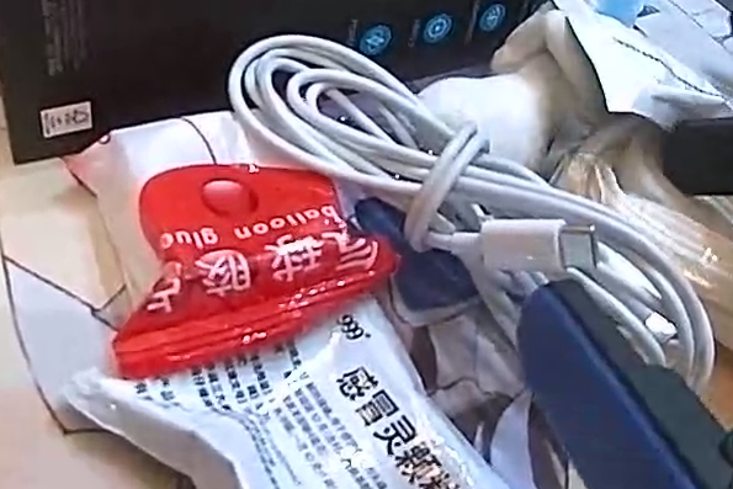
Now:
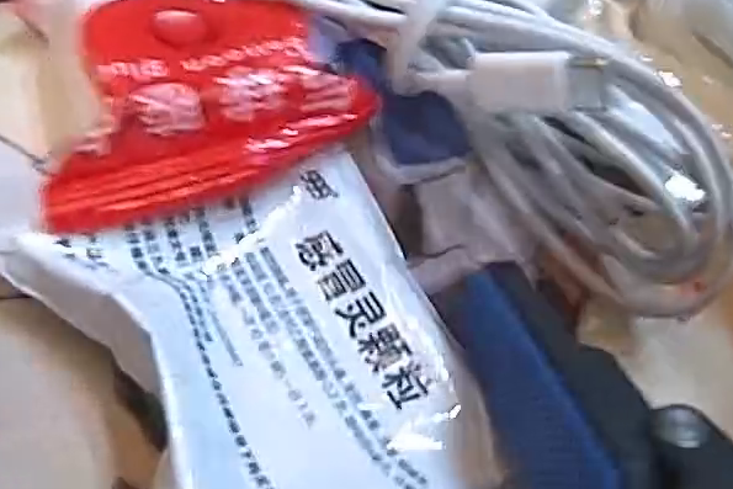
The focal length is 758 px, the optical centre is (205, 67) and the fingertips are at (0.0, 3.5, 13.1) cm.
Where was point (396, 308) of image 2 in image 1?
[425, 428]
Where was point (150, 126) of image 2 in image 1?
[210, 287]
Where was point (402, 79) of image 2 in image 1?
[420, 240]
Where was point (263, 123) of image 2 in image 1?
[302, 282]
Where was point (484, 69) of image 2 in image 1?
[492, 234]
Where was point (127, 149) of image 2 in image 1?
[188, 306]
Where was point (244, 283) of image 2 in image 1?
[295, 414]
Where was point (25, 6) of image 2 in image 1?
[78, 168]
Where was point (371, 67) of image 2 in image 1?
[389, 226]
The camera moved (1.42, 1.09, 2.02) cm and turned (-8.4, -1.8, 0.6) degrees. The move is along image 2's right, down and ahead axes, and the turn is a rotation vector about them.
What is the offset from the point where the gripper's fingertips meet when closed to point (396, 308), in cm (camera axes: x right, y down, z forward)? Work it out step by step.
Match in image 1: (425, 428)
Lens distortion: too large to triangulate
Estimated depth ≈ 11.6 cm
Right of the camera ≈ 3.1 cm
Down from the camera ≈ 3.9 cm
Offset = (right, down, depth) - fingertips = (3.1, 3.9, 11.6) - (0.0, 3.5, 13.1) = (3.1, 0.4, -1.5) cm
Between the fingers? maybe
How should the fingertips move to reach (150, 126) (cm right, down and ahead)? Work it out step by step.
Match in image 1: (210, 287)
Lens distortion: small
Without the rotation = (210, 287) rotated by (8.4, 1.8, -0.6) degrees = (235, 171)
Shift in x = 235 - 150 = 85 px
Pixels from centre = 235 - 205 = 30 px
Depth = (focal length * move right - pixels from centre * move ahead) / shift = (758 * 1.42 - 30 * 2.02) / 85 = (1076.36 - 60.6) / 85 = 1015.76 / 85 = 12.0 cm
Right of the camera = (x - centre x) * depth / focal length = (150 - 205) * 12.0 / 758 = -0.9 cm
Down from the camera = (y - centre y) * depth / focal length = (126 - 67) * 12.0 / 758 = 0.9 cm
Offset = (right, down, depth) - fingertips = (-0.9, 0.9, 12.0) - (0.0, 3.5, 13.1) = (-0.9, -2.6, -1.1) cm
Between the fingers? no
